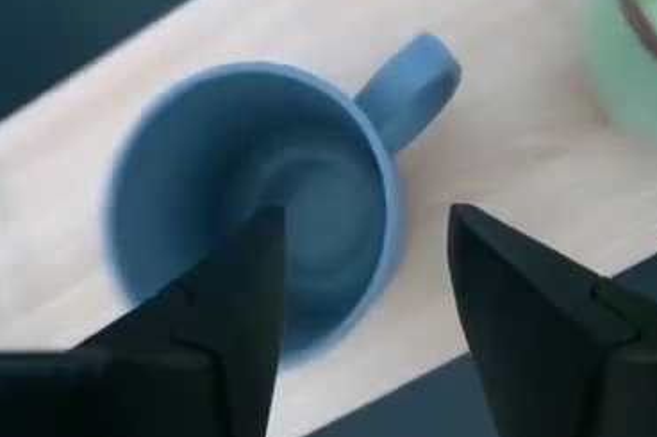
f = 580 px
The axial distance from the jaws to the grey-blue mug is 0.119 m.
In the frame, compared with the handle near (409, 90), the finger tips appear lower.
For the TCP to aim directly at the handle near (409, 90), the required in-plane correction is 0.016 m to the right and 0.011 m up.
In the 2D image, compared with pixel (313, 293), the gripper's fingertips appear higher.
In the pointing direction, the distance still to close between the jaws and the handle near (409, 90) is 0.061 m.
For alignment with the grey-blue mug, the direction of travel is left.
